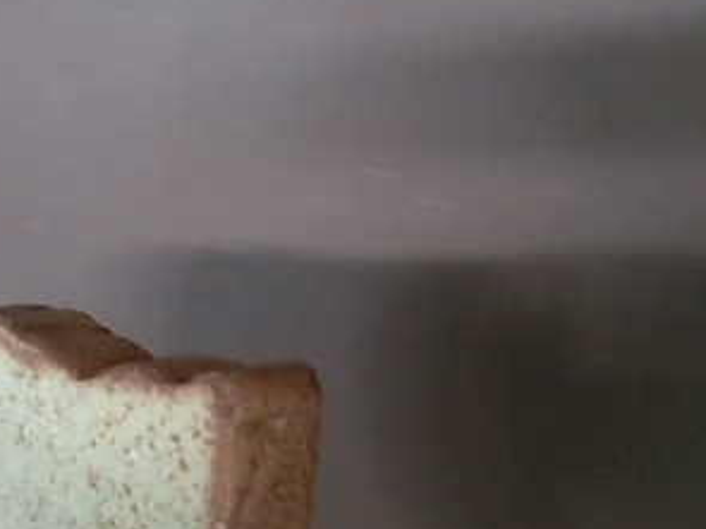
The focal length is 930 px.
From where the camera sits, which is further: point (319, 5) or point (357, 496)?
point (357, 496)

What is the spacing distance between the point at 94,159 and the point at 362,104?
11.6 cm

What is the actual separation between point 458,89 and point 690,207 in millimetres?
67

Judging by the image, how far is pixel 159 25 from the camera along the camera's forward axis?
304 mm

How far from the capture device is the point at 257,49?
0.939 feet

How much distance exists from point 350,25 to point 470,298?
0.09 meters

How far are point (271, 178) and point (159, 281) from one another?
0.07 meters

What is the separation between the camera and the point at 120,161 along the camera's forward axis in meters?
0.33

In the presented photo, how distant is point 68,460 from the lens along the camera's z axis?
170mm

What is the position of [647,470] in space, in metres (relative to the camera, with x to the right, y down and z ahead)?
(0.080, 0.056, 0.257)

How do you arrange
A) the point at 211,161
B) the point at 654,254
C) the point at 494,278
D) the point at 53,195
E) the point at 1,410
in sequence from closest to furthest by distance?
1. the point at 1,410
2. the point at 654,254
3. the point at 494,278
4. the point at 211,161
5. the point at 53,195

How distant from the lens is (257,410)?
0.16 meters

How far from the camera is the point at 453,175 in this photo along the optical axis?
26.4 centimetres

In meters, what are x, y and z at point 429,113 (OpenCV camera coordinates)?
(0.021, -0.042, 0.262)

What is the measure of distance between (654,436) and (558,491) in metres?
0.04

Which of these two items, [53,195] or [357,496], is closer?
[357,496]

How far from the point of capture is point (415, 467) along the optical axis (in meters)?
0.30

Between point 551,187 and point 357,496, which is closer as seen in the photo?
point 551,187

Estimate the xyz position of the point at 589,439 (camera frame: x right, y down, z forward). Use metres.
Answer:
(0.066, 0.049, 0.263)

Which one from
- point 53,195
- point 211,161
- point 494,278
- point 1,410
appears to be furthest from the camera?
point 53,195

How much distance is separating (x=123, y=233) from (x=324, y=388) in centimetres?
9.7

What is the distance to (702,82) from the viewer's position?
0.23 metres

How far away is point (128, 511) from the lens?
160 millimetres
